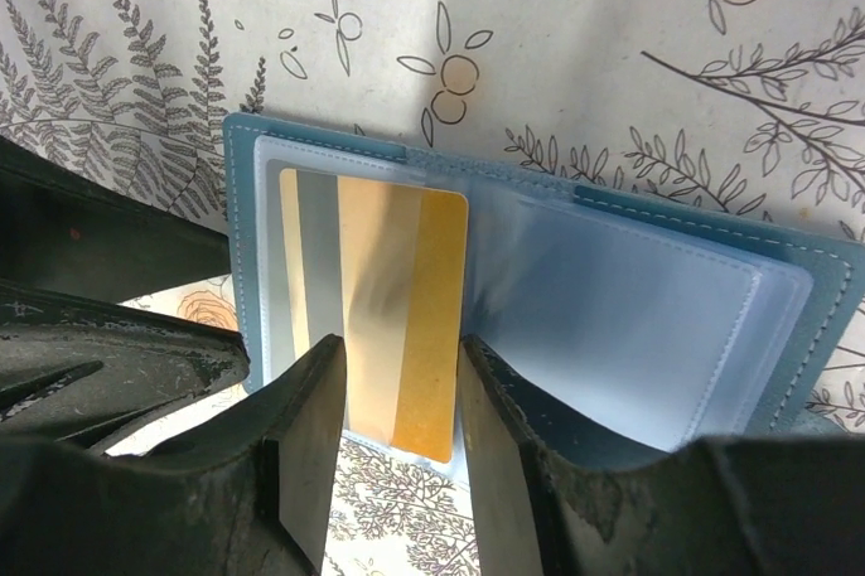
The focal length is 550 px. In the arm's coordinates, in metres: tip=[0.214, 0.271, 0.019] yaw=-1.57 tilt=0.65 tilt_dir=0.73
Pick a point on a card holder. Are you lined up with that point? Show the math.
Card holder: pixel (663, 310)
Spot straight below the gripper: (409, 338)
Offset right in the image ~ 0.062 m
Offset up in the image ~ 0.021 m
Image right, in the arm's axes = (cos(yaw), sin(yaw)) = (cos(-1.57), sin(-1.57)) = (0.001, -1.000)
Image up, in the arm's axes = (-sin(yaw), cos(yaw)) = (1.000, 0.001)
Move = offset right * image right + offset up * image up = 0.062 * (0.001, -1.000) + 0.021 * (1.000, 0.001) = (0.021, -0.062) m
Goal = tip + move = (0.214, 0.271) + (0.021, -0.062) = (0.235, 0.209) m
Distance to move = sqrt(0.021**2 + (-0.062)**2) = 0.065 m
Lined up (within 0.02 m)? 0.065 >= 0.02, so no
